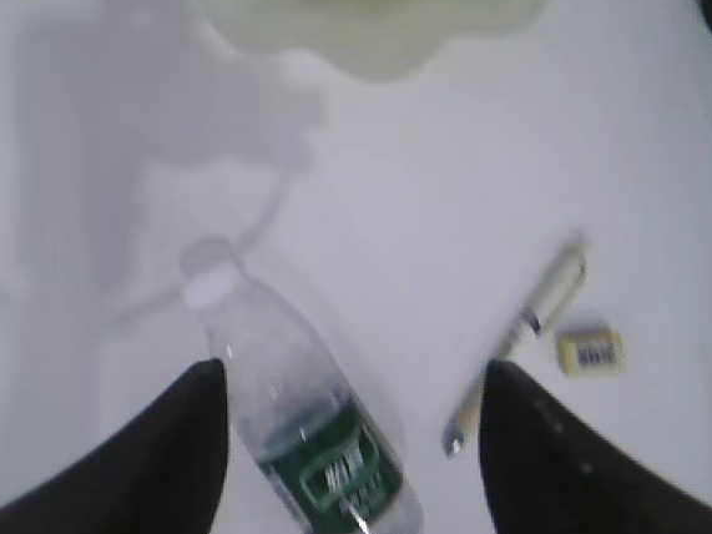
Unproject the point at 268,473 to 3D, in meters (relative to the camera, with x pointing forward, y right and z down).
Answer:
(0.313, -0.044, 0.103)

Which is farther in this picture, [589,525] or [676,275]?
[676,275]

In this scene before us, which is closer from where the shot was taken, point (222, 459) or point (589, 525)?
point (589, 525)

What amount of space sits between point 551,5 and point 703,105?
101mm

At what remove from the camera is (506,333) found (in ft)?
1.153

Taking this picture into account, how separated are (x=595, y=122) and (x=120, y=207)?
0.888ft

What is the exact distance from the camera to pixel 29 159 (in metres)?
0.339

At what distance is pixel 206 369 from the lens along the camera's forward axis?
0.366 feet

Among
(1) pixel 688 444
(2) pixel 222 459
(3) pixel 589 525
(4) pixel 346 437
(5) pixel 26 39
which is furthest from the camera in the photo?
(1) pixel 688 444

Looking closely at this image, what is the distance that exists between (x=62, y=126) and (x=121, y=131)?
0.032 m

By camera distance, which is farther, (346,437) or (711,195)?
(711,195)

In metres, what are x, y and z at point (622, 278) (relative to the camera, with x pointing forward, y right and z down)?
(0.354, 0.151, 0.006)

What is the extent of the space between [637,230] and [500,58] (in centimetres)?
12.4

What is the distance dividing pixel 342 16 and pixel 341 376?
0.662 feet

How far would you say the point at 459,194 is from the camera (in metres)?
0.347

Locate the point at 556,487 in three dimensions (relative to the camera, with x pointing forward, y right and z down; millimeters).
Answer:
(85, 27, 29)

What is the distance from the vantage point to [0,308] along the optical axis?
0.345 metres

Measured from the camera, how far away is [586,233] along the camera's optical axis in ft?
1.151

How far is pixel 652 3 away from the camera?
34.0 centimetres

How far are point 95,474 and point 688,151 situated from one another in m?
0.359

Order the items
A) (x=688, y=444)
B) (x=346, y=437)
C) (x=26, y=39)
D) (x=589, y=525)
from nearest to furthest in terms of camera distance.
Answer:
1. (x=589, y=525)
2. (x=346, y=437)
3. (x=26, y=39)
4. (x=688, y=444)

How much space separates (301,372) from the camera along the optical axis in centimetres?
35.4

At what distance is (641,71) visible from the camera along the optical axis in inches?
13.52
